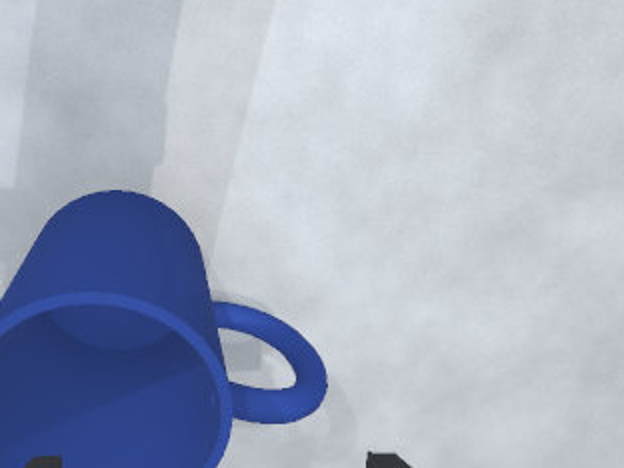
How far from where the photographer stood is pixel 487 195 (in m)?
0.268

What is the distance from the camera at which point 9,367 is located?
0.178m

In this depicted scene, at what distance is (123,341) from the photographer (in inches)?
9.68

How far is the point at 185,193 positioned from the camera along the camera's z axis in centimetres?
23.9

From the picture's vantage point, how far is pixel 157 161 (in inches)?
9.16

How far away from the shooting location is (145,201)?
22.6 centimetres

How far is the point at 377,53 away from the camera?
0.241 m

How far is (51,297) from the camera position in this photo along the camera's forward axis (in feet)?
0.443
